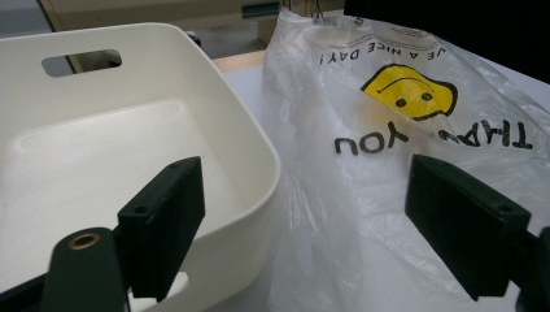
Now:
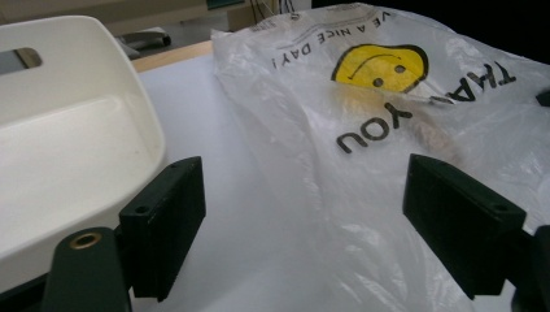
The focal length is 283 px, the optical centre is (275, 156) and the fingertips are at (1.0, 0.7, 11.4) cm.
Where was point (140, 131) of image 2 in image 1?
[206, 136]
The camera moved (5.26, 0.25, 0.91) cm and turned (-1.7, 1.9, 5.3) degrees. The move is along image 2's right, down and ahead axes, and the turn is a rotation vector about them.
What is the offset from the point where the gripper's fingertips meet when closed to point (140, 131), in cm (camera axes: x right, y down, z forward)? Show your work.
In image 1: (206, 136)
Lens distortion: small
Corrected for the turn = (206, 136) rotated by (1.7, -1.9, -5.3) degrees = (194, 134)
Parallax in x = 194 − 140 = 54 px
Pixels from centre = 194 − 275 = -81 px
Depth = (focal length × move right − pixels from centre × move ahead) ÷ parallax = (283 × 5.26 − (-81) × 0.91) ÷ 54 = (1488.58 − (-73.71)) ÷ 54 = 1562.29 ÷ 54 = 28.9 cm
Right of the camera = (x − centre x) × depth ÷ focal length = (140 − 275) × 28.9 ÷ 283 = -13.8 cm
Down from the camera = (y − centre y) × depth ÷ focal length = (131 − 156) × 28.9 ÷ 283 = -2.6 cm
Offset = (right, down, depth) − fingertips = (-13.8, -2.6, 28.9) − (1.0, 0.7, 11.4) = (-14.8, -3.3, 17.5) cm
If I closed now, would that point be between the fingertips? no
